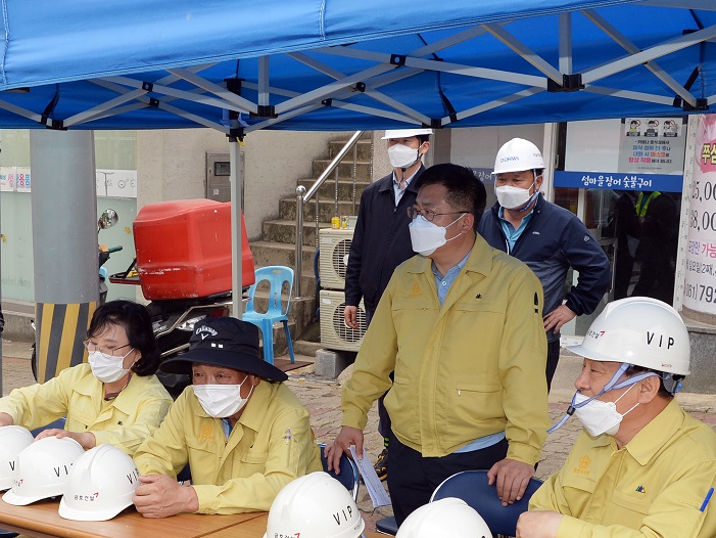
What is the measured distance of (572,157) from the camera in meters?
10.2

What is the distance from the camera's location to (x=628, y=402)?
10.7 ft

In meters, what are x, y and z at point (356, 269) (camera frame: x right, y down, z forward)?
(-0.01, 0.01, 6.07)

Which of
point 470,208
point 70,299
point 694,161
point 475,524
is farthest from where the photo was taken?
point 694,161

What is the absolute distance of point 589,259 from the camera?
5.69 m

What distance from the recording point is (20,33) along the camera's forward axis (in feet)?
11.3

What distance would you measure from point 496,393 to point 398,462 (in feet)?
1.71

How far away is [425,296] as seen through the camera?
446 cm

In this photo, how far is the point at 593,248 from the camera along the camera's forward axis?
5728 mm

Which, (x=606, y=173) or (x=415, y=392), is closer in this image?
(x=415, y=392)

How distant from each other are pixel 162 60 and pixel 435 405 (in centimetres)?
190

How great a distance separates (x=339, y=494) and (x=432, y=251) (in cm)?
129

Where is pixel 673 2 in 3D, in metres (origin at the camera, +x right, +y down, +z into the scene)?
(0.81, -0.68, 3.14)

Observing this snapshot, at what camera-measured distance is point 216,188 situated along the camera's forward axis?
41.2 ft

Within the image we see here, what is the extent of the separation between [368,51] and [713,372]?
551 centimetres

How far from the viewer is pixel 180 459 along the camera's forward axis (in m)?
4.22

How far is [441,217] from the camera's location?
14.1ft

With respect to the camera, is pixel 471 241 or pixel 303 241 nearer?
pixel 471 241

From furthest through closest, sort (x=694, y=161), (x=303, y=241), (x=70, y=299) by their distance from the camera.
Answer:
(x=303, y=241) → (x=694, y=161) → (x=70, y=299)

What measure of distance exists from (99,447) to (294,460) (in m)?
0.67

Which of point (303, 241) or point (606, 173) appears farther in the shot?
point (303, 241)

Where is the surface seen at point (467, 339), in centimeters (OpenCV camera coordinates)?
(40, 26, 431)

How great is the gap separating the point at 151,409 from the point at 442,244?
4.29ft
